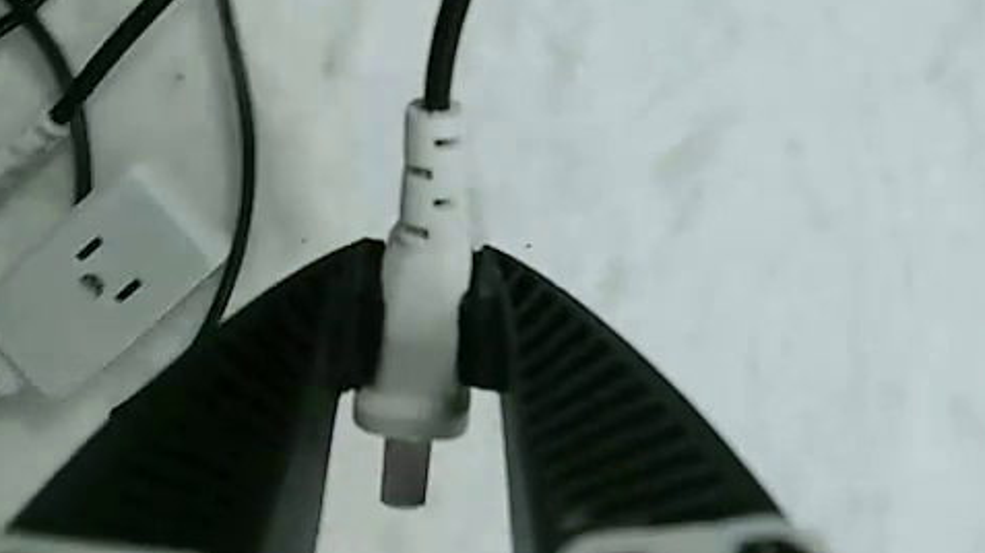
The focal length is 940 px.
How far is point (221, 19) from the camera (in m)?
0.23
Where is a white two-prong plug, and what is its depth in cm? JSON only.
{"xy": [416, 403], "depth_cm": 13.2}
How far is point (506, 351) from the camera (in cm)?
11.6
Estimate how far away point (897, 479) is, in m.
0.21
